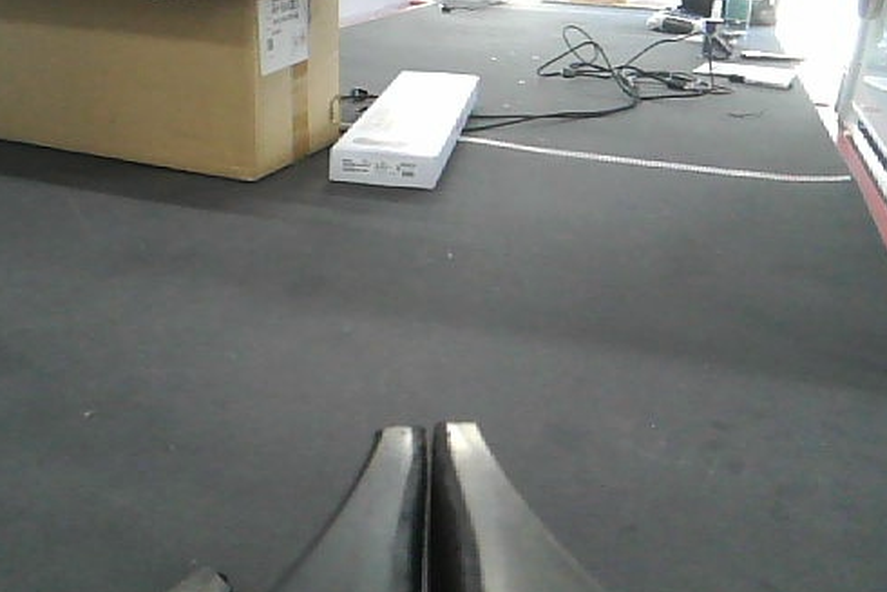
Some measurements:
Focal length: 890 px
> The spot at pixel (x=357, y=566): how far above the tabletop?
28.6 cm
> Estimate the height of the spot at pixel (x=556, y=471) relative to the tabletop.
0.0 cm
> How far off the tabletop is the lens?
34.5 cm
